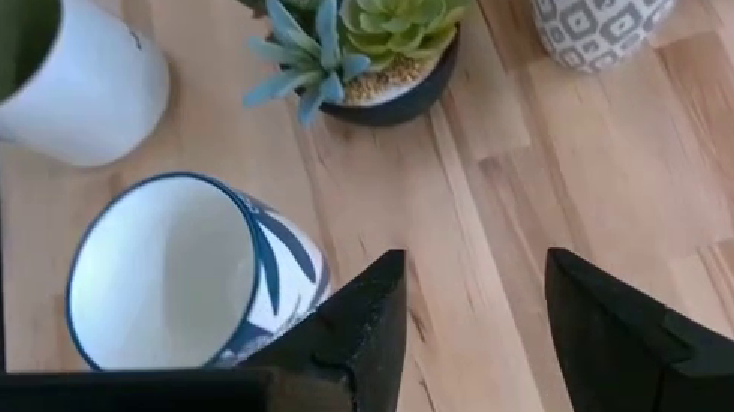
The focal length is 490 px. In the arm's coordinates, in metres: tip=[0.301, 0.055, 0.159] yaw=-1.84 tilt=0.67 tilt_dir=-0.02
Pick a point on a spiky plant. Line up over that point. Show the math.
Spiky plant: at (318, 66)
Going straight down, the gripper lands at: (513, 305)
Gap right in the picture ≈ -0.083 m
Gap up in the picture ≈ 0.107 m
Picture right, in the arm's axes = (cos(yaw), sin(yaw)) = (cos(-1.84), sin(-1.84)) = (-0.266, -0.964)
Picture up, in the arm's axes = (-sin(yaw), cos(yaw)) = (0.964, -0.266)
Move = gap right × picture right + gap up × picture up = -0.083 × (-0.266, -0.964) + 0.107 × (0.964, -0.266) = (0.125, 0.052) m
Target = tip + move = (0.301, 0.055) + (0.125, 0.052) = (0.426, 0.107) m
Distance to move = √(0.125² + 0.052²) = 0.135 m
Lined up to begin with (within 0.02 m)? 0.135 ≥ 0.02, so no
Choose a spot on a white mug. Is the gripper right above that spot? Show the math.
White mug: at (59, 80)
Going straight down, the gripper lands at: (513, 305)
Gap right in the picture ≈ -0.229 m
Gap up in the picture ≈ 0.113 m
Picture right, in the arm's axes = (cos(yaw), sin(yaw)) = (cos(-1.84), sin(-1.84)) = (-0.266, -0.964)
Picture up, in the arm's axes = (-sin(yaw), cos(yaw)) = (0.964, -0.266)
Move = gap right × picture right + gap up × picture up = -0.229 × (-0.266, -0.964) + 0.113 × (0.964, -0.266) = (0.170, 0.191) m
Target = tip + move = (0.301, 0.055) + (0.170, 0.191) = (0.471, 0.246) m
Distance to move = √(0.170² + 0.191²) = 0.256 m
Lined up (within 0.02 m)? 0.256 ≥ 0.02, so no
